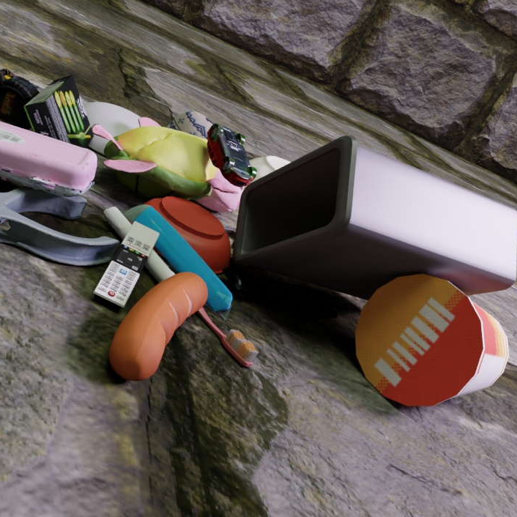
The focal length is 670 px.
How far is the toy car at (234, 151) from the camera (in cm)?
76.5
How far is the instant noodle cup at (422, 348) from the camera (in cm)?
67.9
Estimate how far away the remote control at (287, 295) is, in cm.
72.7
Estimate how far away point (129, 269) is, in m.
0.599
